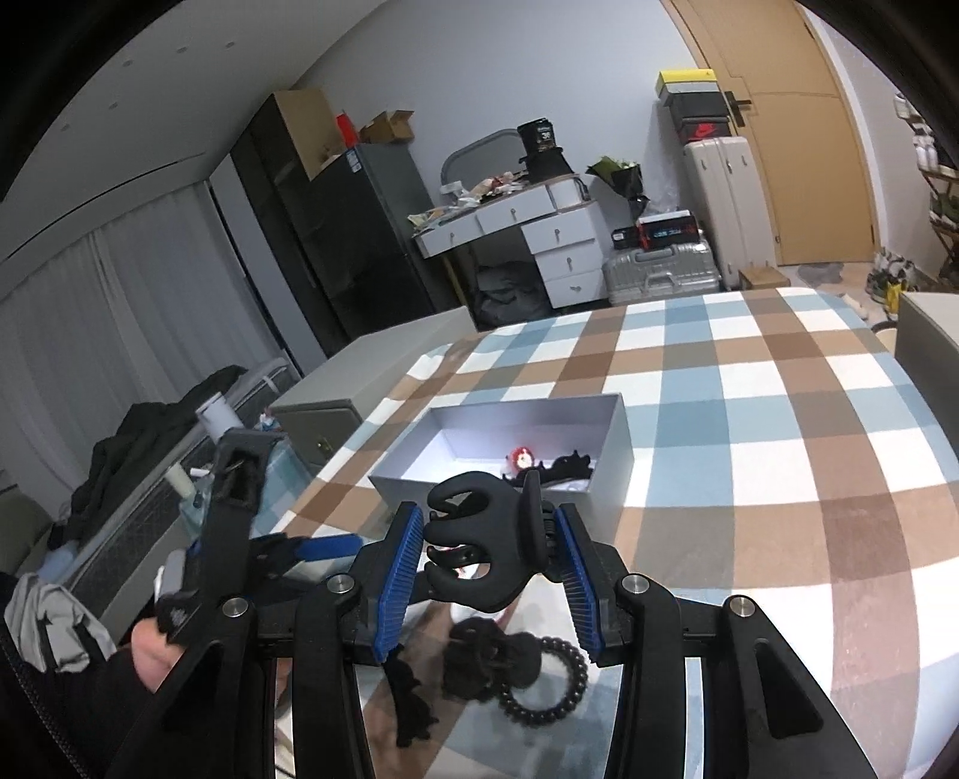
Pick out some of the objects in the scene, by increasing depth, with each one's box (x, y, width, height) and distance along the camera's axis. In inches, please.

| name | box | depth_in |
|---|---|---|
| black beaded bracelet | [497, 637, 90, 89] | 6.4 |
| red and white figurine | [507, 446, 28, 30] | 12.1 |
| white open box | [369, 394, 264, 150] | 14.2 |
| grey nightstand | [271, 307, 206, 160] | 25.2 |
| white suitcase | [684, 136, 93, 152] | 40.3 |
| brown cardboard box | [740, 267, 51, 23] | 42.8 |
| silver suitcase | [603, 234, 117, 71] | 51.8 |
| brown cardboard box | [359, 110, 55, 33] | 68.1 |
| black wardrobe | [231, 97, 227, 260] | 80.4 |

